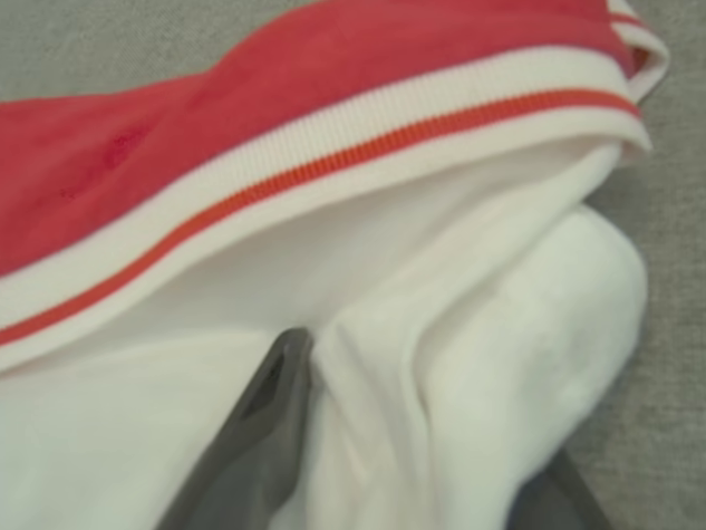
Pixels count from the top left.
Question: From where this photo was taken, how far away is the point at (612, 490)?
(A) 29.5cm
(B) 11.8cm
(C) 18.6cm
(D) 7.4cm
Answer: (D) 7.4cm

Question: For this image, determine the depth of the point at (243, 528).
(A) 3.7cm
(B) 6.7cm
Answer: (B) 6.7cm

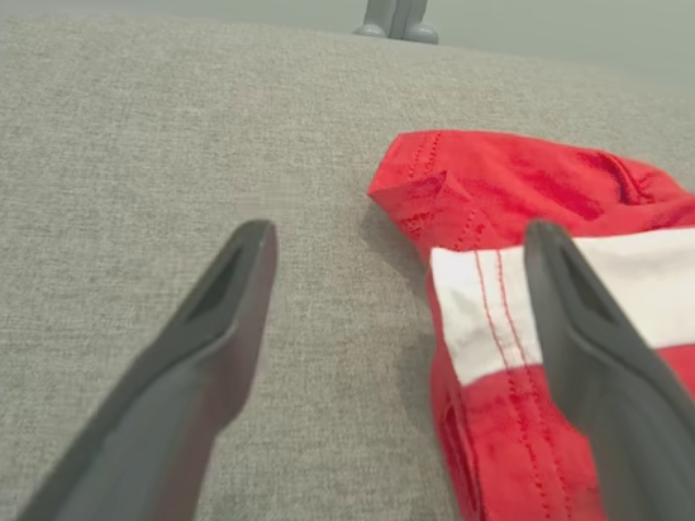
Question: From where this photo was taken, how far away is the point at (227, 4)?
(A) 64.5cm
(B) 112.1cm
Answer: (A) 64.5cm

Question: For this image, determine the depth of the point at (161, 257).
(A) 32.5cm
(B) 20.3cm
Answer: (B) 20.3cm

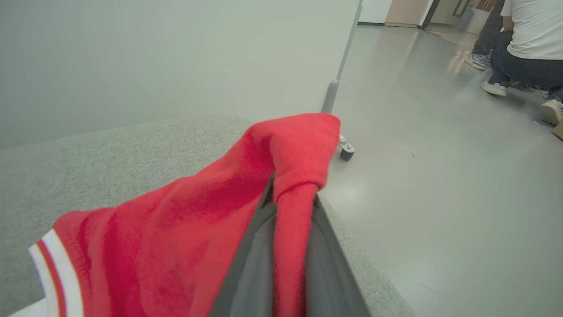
Question: From where this photo was taken, how far away is the point at (313, 108)?
(A) 27.1cm
(B) 83.3cm
(C) 47.5cm
Answer: (B) 83.3cm

Question: For this image, determine the depth of the point at (78, 72).
(A) 43.6cm
(B) 22.2cm
Answer: (A) 43.6cm

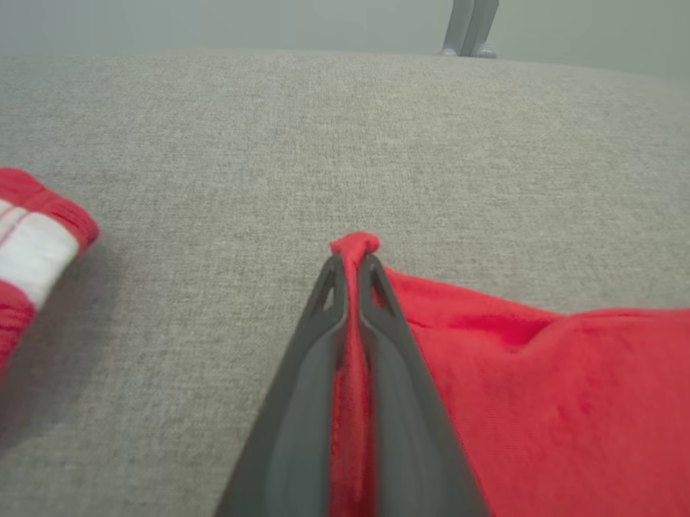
Question: From where this photo was taken, how far away is the point at (227, 199)?
(A) 4.8cm
(B) 23.7cm
(C) 13.9cm
(D) 8.1cm
Answer: (C) 13.9cm

Question: For this image, determine the depth of the point at (205, 64).
(A) 10.3cm
(B) 20.9cm
Answer: (B) 20.9cm

